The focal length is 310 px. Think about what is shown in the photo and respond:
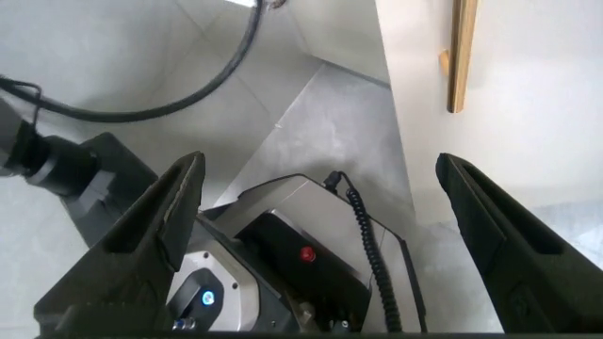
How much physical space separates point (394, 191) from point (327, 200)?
185 millimetres

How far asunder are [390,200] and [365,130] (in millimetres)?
218

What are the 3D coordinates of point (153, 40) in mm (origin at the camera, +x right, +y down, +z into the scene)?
(-311, -270, 643)

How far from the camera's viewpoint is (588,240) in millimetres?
582

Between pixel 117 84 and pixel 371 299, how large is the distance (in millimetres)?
705

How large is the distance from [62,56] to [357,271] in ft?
2.349

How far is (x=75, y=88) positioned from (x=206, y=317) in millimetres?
531

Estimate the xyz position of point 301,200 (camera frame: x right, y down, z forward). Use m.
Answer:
(0.001, 0.075, 0.763)

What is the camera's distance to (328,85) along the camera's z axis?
0.987 meters

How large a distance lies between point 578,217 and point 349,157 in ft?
1.682

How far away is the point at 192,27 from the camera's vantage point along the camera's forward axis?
2.190ft

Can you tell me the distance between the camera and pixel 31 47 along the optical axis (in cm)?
54.5

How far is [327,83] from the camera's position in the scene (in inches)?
39.00

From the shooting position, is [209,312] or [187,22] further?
[187,22]

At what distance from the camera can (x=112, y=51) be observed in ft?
2.022

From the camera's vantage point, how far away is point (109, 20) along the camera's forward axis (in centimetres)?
57.6

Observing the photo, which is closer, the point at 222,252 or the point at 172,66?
the point at 222,252

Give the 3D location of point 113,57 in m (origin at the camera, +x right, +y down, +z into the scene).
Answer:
(-0.384, -0.228, 0.624)

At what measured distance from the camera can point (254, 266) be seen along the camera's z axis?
1.771 ft

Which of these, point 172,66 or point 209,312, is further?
point 172,66

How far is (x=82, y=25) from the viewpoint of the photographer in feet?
1.851
